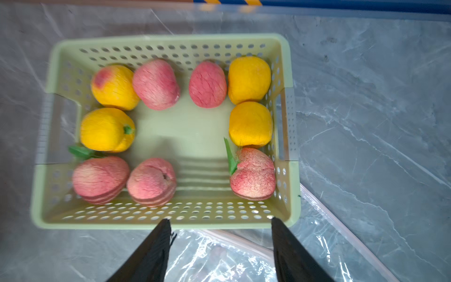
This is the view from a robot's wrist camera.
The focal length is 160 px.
1. How far to the left or right of where the gripper is pointing is the pale green perforated plastic basket located at x=168, y=46? Give it in cm.
7.1 left
2. how far till the fingertips are even with the pale green perforated plastic basket located at x=168, y=46
Give it in cm.
17.7
3. How far vertically does the pale green perforated plastic basket located at x=168, y=46 sit from the gripper's forward line, in the gripper's own frame? Give it in cm.
9.5 up
